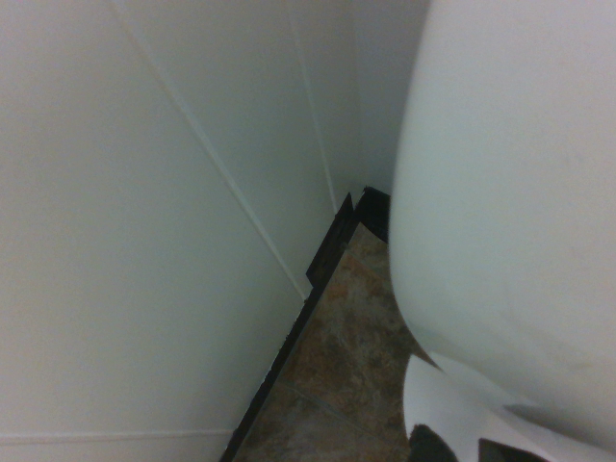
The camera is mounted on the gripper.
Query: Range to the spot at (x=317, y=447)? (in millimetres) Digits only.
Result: 737
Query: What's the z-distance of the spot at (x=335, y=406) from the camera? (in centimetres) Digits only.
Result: 75
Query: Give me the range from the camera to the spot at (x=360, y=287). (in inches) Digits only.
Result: 31
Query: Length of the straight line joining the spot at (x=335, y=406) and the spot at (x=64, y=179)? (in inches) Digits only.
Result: 22
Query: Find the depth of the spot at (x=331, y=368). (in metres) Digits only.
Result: 0.76
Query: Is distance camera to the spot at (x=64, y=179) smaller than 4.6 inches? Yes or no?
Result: No
